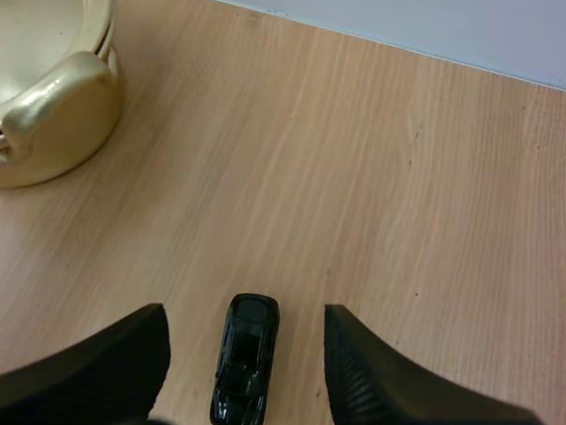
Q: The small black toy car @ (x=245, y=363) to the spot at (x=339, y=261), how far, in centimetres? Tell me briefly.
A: The small black toy car @ (x=245, y=363) and the spot at (x=339, y=261) are 8.0 centimetres apart.
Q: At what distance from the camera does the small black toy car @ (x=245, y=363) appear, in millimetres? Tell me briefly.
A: In this image, the depth of the small black toy car @ (x=245, y=363) is roughly 178 millimetres.
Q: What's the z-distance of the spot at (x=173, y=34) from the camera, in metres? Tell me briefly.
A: The spot at (x=173, y=34) lies at roughly 0.279 metres from the camera.
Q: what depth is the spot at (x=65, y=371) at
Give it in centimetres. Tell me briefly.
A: From the lens, the spot at (x=65, y=371) is about 7.5 centimetres away.
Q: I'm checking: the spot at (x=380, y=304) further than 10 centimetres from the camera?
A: yep
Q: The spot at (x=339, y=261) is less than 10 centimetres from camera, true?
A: nope
